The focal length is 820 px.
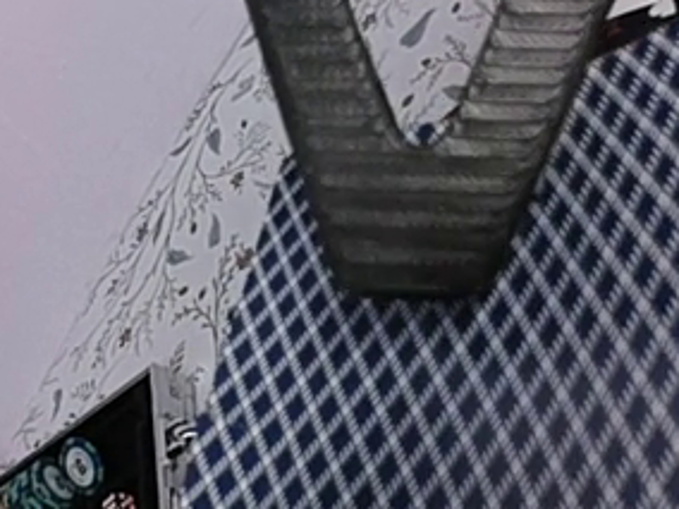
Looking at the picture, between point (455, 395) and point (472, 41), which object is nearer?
point (455, 395)

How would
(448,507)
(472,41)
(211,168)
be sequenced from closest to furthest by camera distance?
(448,507)
(472,41)
(211,168)

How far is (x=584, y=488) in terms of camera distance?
7.0cm

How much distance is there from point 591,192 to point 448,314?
0.064ft

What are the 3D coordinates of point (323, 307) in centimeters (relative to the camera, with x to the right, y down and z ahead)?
(-0.2, 0.6, 9.3)

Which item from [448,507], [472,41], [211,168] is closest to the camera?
[448,507]

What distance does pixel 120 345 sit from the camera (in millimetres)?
581

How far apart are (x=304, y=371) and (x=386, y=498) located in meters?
0.018

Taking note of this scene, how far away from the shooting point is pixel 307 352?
9.1cm

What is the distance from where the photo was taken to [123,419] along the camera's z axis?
0.495 meters

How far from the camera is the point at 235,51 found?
662 millimetres

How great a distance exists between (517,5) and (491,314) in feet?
0.102

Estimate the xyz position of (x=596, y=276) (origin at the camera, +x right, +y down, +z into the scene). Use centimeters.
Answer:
(2.5, 0.2, 7.7)

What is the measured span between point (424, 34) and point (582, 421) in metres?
0.455

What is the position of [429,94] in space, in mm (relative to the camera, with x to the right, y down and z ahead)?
(53, -94, 471)

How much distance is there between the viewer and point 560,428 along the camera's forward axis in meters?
0.074

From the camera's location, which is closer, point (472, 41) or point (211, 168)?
point (472, 41)

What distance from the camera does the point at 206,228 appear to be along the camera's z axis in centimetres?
57.1

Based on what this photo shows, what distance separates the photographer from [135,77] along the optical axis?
0.626 m

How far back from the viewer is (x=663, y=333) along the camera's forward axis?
0.072 metres

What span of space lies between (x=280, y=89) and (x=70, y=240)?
586 mm

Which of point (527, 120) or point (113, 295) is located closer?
point (527, 120)
